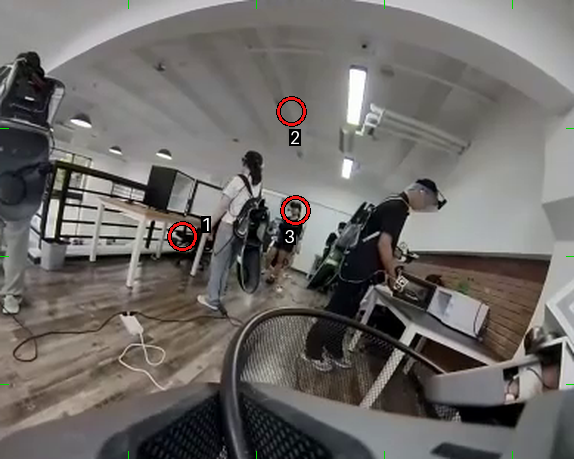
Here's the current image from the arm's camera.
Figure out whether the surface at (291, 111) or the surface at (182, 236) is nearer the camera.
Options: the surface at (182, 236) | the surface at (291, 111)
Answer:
the surface at (182, 236)
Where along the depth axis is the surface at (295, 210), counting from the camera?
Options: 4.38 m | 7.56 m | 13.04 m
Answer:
4.38 m
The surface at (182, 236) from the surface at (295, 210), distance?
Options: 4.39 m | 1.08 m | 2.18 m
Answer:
2.18 m
